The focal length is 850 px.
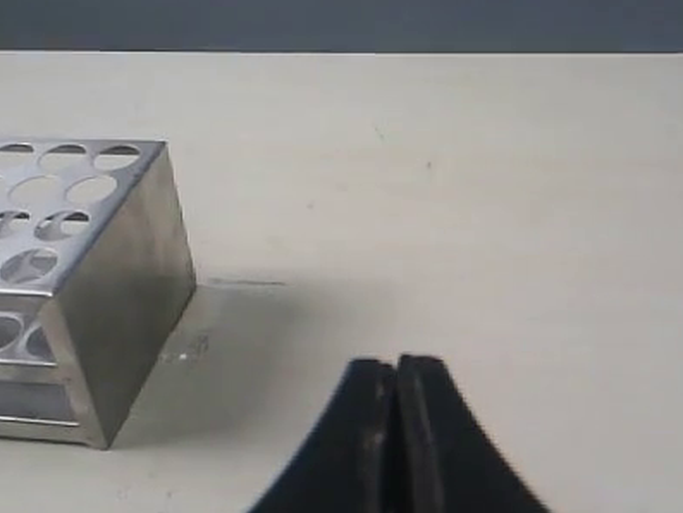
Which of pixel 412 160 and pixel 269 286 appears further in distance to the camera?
pixel 412 160

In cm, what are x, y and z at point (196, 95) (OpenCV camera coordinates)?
(-10.9, -12.2, 64.5)

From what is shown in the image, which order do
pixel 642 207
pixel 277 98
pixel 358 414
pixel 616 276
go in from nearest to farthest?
pixel 358 414 → pixel 616 276 → pixel 642 207 → pixel 277 98

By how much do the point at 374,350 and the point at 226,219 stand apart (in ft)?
0.48

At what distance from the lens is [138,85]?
669 millimetres

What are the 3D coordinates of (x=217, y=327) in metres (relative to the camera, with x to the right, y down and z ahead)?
(-0.061, 0.035, 0.427)

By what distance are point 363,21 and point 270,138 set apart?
43.6 centimetres

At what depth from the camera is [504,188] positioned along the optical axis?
1.648 ft

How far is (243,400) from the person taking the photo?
1.267ft

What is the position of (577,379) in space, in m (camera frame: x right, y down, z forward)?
(0.104, 0.054, 0.375)

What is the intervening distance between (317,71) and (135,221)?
322 millimetres

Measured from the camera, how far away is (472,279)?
43.6cm

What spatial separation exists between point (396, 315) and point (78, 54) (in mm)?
447

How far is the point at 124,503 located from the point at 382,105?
0.35m

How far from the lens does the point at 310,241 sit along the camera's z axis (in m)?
0.48

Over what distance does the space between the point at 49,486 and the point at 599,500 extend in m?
0.22

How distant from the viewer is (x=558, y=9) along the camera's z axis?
90.2cm

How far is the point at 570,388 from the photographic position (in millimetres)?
371

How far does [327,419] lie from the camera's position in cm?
9.9

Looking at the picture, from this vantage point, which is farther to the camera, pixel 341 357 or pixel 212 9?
pixel 212 9

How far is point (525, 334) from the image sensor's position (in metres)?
0.40

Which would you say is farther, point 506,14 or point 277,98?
point 506,14

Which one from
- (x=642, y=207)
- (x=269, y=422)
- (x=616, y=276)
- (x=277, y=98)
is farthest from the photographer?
(x=277, y=98)
